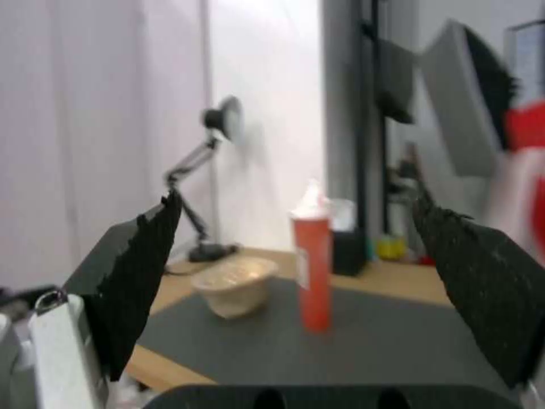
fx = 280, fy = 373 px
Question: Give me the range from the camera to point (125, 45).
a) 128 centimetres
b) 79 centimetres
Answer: a) 128 centimetres

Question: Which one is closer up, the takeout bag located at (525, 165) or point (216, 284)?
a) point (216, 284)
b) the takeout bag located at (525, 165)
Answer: b) the takeout bag located at (525, 165)

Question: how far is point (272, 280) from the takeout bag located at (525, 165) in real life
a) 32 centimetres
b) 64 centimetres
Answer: b) 64 centimetres

